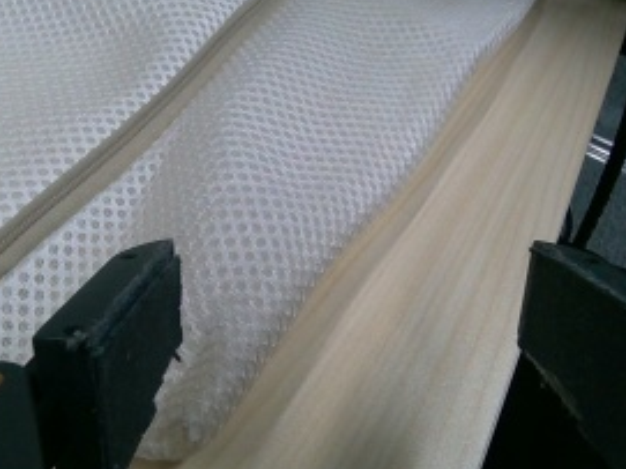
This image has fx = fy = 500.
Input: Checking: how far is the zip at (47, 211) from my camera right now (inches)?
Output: It's 5.7 in away.
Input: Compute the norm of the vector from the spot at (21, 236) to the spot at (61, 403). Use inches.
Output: It's about 3.6 in.
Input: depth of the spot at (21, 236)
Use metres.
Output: The spot at (21, 236) sits about 0.139 m away.
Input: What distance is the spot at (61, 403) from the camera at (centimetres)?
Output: 6.4 cm or so.
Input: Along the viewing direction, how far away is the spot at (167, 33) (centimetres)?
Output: The camera is 19.6 cm from the spot at (167, 33).
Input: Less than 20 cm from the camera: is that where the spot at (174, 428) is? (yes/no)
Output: Yes.
